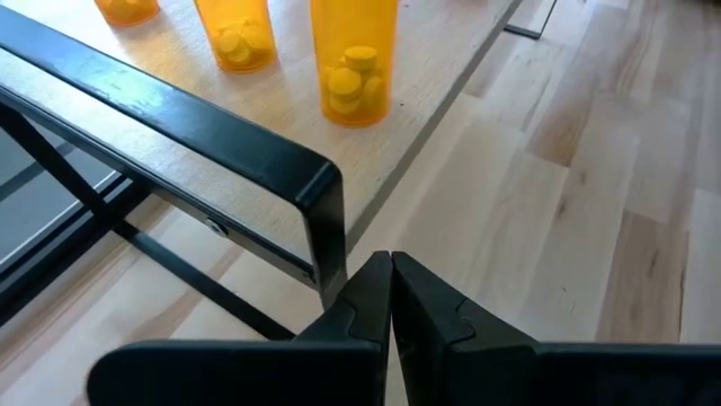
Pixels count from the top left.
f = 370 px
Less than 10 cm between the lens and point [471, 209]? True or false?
False
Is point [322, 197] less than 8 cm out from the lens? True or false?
True
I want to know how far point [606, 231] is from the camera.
26.6 cm, roughly.
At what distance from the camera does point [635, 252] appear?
25.6 cm, roughly.
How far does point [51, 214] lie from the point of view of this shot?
Somewhere near 26.5 cm.
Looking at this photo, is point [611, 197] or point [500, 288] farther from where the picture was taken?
My answer is point [611, 197].
